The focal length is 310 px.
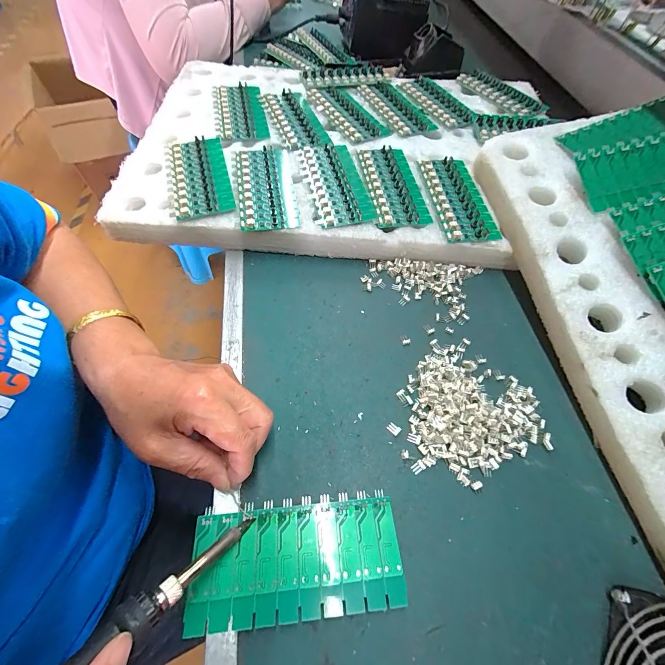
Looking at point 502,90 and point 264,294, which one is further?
point 502,90

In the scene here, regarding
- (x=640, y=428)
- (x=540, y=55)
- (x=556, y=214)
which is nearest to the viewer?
(x=640, y=428)

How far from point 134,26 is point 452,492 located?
33.23 inches

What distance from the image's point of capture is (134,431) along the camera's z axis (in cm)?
19.8

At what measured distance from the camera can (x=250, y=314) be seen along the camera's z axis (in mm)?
315

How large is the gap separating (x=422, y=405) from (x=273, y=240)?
0.749 feet

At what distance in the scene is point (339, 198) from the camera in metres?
0.349

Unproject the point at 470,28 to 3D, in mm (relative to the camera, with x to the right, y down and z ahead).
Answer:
(355, -780, 795)

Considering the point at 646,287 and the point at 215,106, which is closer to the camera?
the point at 646,287

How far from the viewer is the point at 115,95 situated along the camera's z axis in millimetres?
742

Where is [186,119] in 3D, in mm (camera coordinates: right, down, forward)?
(-200, -292, 425)

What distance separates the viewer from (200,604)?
193 mm

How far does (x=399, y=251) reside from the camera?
340mm

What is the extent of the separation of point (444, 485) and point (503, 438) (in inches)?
2.56

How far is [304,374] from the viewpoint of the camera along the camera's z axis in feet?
0.941

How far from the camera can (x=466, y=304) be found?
0.330 meters

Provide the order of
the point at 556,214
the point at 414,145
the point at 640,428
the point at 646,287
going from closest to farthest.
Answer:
1. the point at 640,428
2. the point at 646,287
3. the point at 556,214
4. the point at 414,145

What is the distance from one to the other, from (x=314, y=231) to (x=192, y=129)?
241 mm

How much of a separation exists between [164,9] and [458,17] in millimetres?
750

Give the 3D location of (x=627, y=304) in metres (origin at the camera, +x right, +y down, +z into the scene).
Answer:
(0.258, -0.025, 0.270)

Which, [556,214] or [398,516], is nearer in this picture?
[398,516]

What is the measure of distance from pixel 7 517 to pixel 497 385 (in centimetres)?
36.3

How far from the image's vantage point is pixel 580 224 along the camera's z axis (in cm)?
30.3
